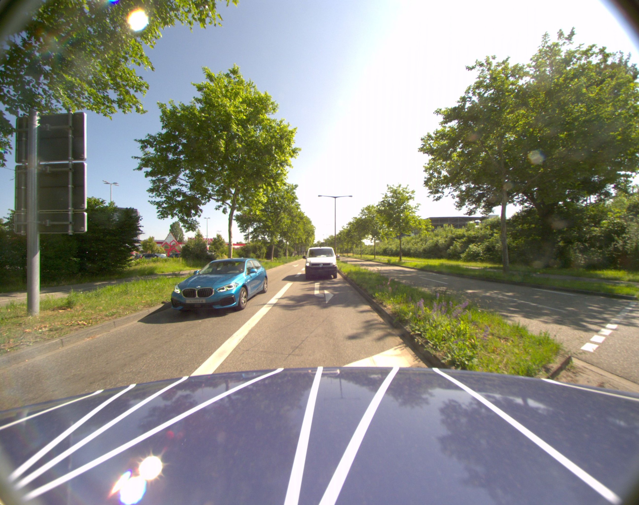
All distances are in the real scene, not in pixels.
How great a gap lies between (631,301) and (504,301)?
4116 millimetres

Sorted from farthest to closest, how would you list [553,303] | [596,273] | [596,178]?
1. [596,273]
2. [596,178]
3. [553,303]

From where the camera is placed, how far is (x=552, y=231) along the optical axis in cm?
2138

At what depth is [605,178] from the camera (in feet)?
33.2

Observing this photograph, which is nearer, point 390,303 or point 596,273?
point 390,303

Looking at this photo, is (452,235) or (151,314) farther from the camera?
(452,235)

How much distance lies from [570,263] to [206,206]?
30.0 m

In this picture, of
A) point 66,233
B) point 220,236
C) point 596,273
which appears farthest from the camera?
point 220,236

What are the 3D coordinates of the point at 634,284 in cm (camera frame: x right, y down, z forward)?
(1662, 157, 1190)

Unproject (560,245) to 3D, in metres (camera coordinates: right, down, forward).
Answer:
(23.69, -0.88, 22.20)

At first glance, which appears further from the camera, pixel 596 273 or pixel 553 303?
pixel 596 273

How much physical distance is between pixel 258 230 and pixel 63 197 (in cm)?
2123

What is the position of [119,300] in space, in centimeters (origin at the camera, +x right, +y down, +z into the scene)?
(-678, 153, 757)

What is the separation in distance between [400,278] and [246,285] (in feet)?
38.0

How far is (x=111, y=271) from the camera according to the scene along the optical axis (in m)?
13.9

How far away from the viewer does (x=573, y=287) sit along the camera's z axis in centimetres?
1130

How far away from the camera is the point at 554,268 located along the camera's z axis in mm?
20743

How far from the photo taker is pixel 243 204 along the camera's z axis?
1671cm

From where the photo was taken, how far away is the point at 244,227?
1085 inches

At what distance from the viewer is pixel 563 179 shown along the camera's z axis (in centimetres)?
1239

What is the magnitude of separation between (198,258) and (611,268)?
37.6 meters

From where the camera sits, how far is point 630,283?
12.7 metres

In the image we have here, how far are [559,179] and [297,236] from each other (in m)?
39.9
